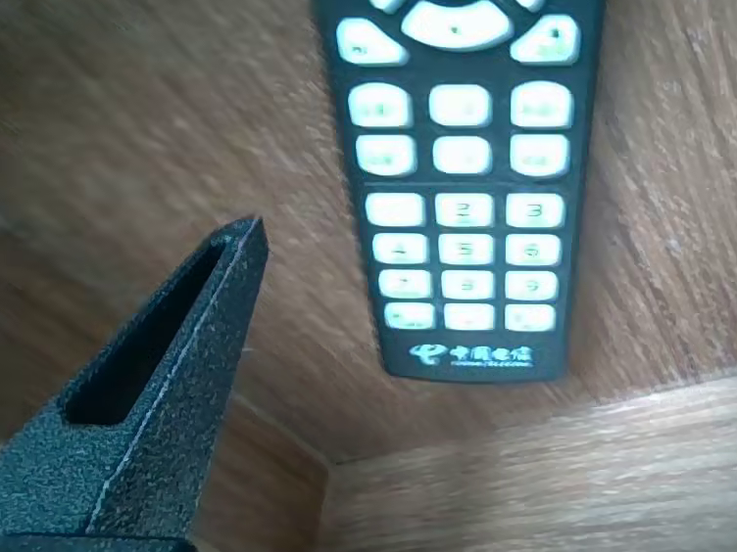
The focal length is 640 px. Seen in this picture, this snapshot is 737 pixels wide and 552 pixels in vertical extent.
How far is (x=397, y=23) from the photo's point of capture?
4.31 inches

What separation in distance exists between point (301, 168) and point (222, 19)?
0.038 meters

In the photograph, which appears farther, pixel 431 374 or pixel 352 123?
pixel 431 374

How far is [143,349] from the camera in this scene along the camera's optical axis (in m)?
0.090

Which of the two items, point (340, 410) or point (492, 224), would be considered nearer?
point (492, 224)

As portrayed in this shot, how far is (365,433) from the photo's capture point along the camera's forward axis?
0.799ft

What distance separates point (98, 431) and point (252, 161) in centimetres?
9.5

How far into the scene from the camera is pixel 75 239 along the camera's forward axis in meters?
0.184

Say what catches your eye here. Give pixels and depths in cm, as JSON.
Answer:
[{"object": "open wooden drawer", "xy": [617, 494], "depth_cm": 19.0}, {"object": "black remote control", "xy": [463, 150], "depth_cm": 12.5}]

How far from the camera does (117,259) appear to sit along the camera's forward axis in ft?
0.616

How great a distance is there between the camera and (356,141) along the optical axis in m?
0.128

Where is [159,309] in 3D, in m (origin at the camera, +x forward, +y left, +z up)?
(0.095, 0.029, -0.005)

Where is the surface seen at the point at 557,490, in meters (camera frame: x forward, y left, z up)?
(0.203, -0.062, -0.071)

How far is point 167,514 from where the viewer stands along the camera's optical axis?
3.35 inches

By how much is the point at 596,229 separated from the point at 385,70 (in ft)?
0.250

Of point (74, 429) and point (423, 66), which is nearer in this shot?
point (74, 429)

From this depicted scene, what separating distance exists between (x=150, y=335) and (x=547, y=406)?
0.161m

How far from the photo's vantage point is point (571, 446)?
210 millimetres
